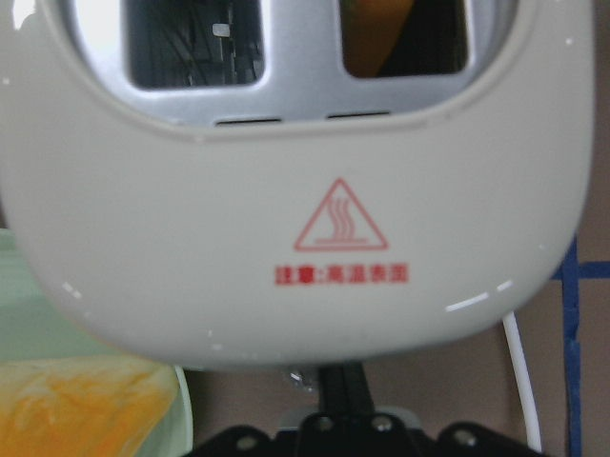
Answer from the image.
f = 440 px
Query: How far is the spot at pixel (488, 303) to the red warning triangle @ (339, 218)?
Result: 3.5 cm
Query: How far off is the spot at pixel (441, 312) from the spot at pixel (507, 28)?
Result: 5.8 cm
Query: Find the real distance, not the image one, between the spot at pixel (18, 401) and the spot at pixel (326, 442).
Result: 15.7 cm
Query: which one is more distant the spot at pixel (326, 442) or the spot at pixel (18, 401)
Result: the spot at pixel (18, 401)
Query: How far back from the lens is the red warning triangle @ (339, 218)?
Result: 8.4 cm
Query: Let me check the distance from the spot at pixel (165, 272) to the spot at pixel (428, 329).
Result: 5.3 cm
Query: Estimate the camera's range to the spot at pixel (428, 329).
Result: 8.8 cm
